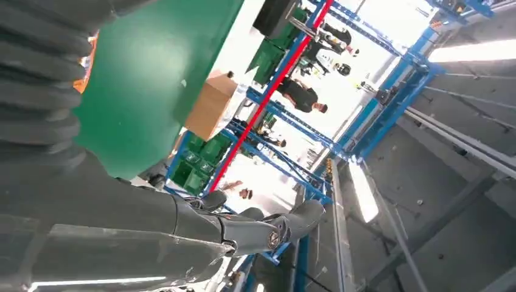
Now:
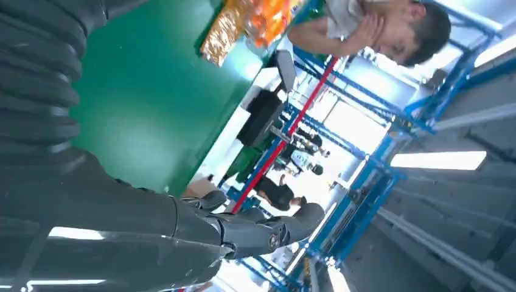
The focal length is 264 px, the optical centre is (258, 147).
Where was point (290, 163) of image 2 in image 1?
[315, 64]
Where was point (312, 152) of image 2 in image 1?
[339, 51]
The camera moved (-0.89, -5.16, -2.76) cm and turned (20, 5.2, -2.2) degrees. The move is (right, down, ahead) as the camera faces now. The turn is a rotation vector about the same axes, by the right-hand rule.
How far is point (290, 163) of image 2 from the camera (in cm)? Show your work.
Same point in image 1: (315, 64)
Lens distortion: small
With the camera's turn undone = (315, 64) rotated by (-20, -5.2, 2.2) degrees = (289, 161)
Parallax in y = 161 - 163 = -2 px, too small to triangulate
Estimated depth ~ 433.6 cm
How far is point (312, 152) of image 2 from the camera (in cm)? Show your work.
Same point in image 1: (339, 51)
Lens distortion: small
With the camera's turn undone = (339, 51) rotated by (-20, -5.2, 2.2) degrees = (311, 151)
Parallax in x = 311 - 312 = -1 px, too small to triangulate
Estimated depth ~ 437.1 cm
